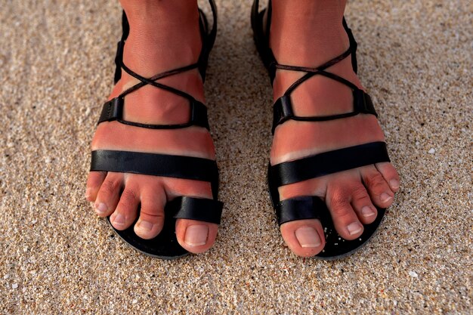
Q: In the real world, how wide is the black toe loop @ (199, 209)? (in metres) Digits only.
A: 0.016
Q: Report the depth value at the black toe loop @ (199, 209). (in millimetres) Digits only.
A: 457
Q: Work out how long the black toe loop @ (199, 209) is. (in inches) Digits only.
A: 1.5
